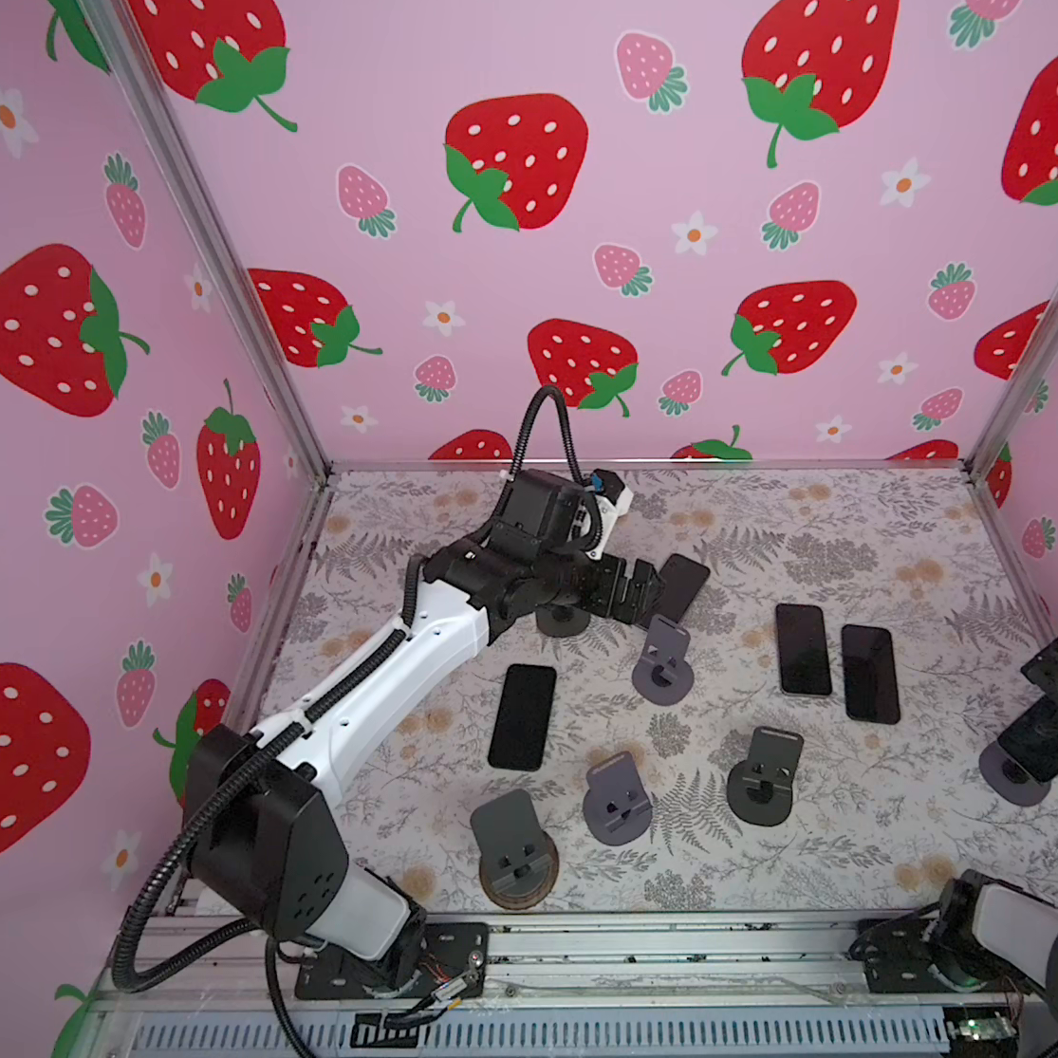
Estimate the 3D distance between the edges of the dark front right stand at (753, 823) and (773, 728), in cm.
14.0
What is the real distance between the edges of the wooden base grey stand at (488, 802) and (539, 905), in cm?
15.9
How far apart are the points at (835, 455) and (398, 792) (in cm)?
91.7
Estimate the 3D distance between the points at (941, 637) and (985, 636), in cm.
6.5
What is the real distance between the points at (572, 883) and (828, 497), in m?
0.740
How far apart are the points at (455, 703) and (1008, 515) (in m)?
0.984
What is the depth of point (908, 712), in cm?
94.0
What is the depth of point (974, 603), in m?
1.054
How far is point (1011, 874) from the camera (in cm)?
81.1
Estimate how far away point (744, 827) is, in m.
0.845
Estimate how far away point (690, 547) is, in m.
1.125
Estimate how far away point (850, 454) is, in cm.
127.4
